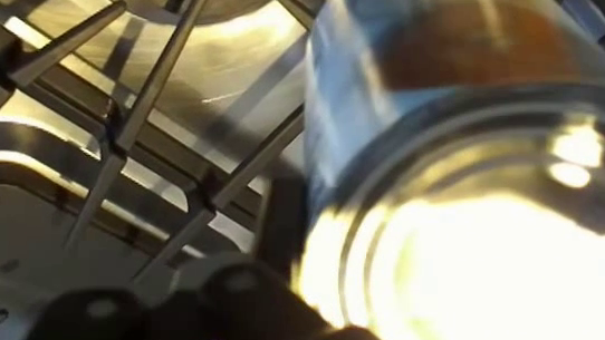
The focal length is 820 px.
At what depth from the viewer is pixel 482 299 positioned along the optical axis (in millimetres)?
141

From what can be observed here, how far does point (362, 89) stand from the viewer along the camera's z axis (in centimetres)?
14.5

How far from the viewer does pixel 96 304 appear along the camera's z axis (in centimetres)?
11.3

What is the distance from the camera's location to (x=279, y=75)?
0.576m

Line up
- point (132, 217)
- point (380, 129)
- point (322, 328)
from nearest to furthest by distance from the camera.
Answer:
1. point (322, 328)
2. point (380, 129)
3. point (132, 217)

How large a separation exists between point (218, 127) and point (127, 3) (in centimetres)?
13.1

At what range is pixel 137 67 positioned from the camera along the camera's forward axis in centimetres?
53.8

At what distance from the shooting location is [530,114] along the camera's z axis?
0.408 feet

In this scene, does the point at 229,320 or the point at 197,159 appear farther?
the point at 197,159

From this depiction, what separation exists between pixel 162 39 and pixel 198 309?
0.438m

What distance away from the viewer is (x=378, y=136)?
0.128 m

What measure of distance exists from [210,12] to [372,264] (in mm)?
379

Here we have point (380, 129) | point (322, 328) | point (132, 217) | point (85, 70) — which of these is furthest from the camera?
point (132, 217)

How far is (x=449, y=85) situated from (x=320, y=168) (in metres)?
0.028

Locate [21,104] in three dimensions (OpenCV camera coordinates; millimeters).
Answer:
(-181, -43, 536)

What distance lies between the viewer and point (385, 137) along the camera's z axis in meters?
0.128

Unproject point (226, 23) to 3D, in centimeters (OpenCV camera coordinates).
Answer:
(-5.0, -9.7, 54.0)

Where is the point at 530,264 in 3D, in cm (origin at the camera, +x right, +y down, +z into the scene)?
(3.9, 1.6, 13.8)

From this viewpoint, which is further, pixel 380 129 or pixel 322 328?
pixel 380 129

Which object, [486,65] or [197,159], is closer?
[486,65]

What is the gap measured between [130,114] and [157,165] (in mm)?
58

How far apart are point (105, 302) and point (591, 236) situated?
7.9cm

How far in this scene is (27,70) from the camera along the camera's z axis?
445 mm
